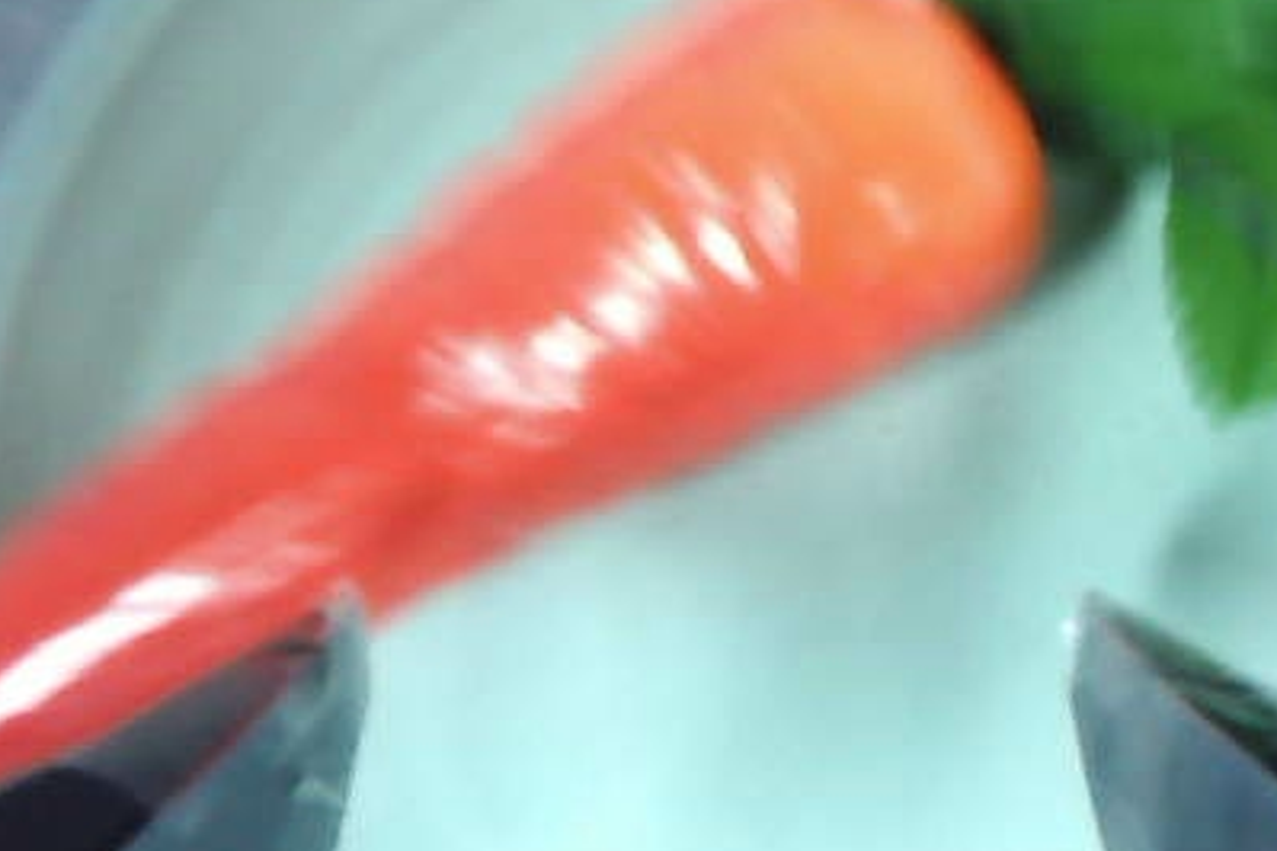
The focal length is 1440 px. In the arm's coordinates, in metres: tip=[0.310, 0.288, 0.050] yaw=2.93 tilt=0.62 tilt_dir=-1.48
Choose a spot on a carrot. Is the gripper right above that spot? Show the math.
Carrot: at (542, 353)
Spot straight below the gripper: (779, 643)
Offset right in the image: about -0.018 m
Offset up in the image: about 0.027 m
Image right, in the arm's axes = (cos(yaw), sin(yaw)) = (cos(2.93), sin(2.93)) = (-0.978, 0.210)
Image up, in the arm's axes = (-sin(yaw), cos(yaw)) = (-0.210, -0.978)
Move = offset right * image right + offset up * image up = -0.018 * (-0.978, 0.210) + 0.027 * (-0.210, -0.978) = (0.012, -0.030) m
Goal = tip + move = (0.310, 0.288) + (0.012, -0.030) = (0.322, 0.258) m
Length of the move = sqrt(0.012^2 + (-0.030)^2) = 0.032 m
Lined up (within 0.02 m)? 0.032 >= 0.02, so no
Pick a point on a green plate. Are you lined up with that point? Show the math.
Green plate: at (158, 75)
Spot straight below the gripper: (779, 643)
Offset right in the image: about -0.082 m
Offset up in the image: about 0.073 m
Image right, in the arm's axes = (cos(yaw), sin(yaw)) = (cos(2.93), sin(2.93)) = (-0.978, 0.210)
Image up, in the arm's axes = (-sin(yaw), cos(yaw)) = (-0.210, -0.978)
Move = offset right * image right + offset up * image up = -0.082 * (-0.978, 0.210) + 0.073 * (-0.210, -0.978) = (0.065, -0.089) m
Goal = tip + move = (0.310, 0.288) + (0.065, -0.089) = (0.375, 0.199) m
Length of the move = sqrt(0.065^2 + (-0.089)^2) = 0.110 m
Lined up (within 0.02 m)? 0.110 >= 0.02, so no
